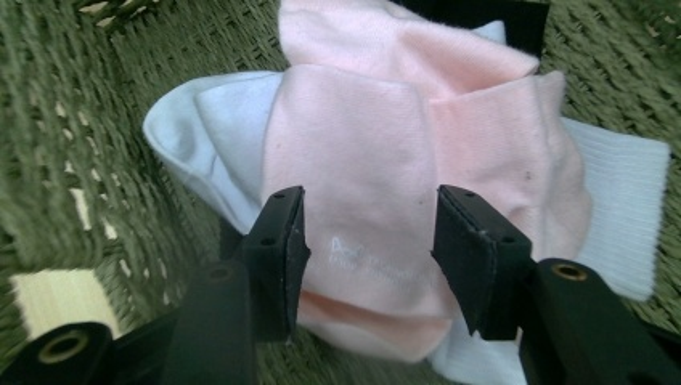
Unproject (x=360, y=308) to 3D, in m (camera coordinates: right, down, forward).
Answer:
(0.007, 0.042, 0.125)

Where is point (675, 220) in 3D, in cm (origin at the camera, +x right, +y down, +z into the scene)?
(14.7, 1.3, 15.2)

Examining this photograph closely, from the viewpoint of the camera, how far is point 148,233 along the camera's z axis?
0.142 m

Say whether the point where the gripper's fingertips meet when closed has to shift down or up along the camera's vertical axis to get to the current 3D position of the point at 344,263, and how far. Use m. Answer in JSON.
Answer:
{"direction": "down", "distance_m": 0.018}

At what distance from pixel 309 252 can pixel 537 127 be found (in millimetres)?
83

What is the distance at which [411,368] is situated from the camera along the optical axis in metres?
0.157

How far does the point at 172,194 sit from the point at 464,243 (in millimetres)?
154

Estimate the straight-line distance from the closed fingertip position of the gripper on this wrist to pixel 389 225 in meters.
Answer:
0.008

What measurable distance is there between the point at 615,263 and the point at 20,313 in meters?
0.195

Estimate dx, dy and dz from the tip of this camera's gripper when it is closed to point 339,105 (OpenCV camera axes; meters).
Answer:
(-0.009, -0.035, 0.001)

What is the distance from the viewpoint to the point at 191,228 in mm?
179

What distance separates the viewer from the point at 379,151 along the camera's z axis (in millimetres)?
114

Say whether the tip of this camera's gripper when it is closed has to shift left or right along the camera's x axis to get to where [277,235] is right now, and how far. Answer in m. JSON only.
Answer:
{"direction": "left", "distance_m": 0.022}

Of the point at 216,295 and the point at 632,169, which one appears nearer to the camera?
the point at 216,295

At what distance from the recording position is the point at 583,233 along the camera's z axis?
12.8 cm

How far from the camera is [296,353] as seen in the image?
0.540 ft

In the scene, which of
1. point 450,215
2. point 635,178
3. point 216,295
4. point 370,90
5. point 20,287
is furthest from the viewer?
point 20,287

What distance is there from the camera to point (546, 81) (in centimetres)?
11.2

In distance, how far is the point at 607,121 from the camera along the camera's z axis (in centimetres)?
16.1

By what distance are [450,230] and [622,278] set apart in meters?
0.103

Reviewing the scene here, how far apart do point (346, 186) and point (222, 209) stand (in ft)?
0.215

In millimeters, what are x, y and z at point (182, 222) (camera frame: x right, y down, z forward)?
(-80, 15, 177)

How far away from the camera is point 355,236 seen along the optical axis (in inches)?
4.81

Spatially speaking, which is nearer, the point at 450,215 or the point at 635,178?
the point at 450,215

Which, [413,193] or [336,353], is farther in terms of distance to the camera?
[336,353]

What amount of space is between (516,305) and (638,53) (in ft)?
0.544

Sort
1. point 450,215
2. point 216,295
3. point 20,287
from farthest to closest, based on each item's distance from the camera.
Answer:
1. point 20,287
2. point 450,215
3. point 216,295
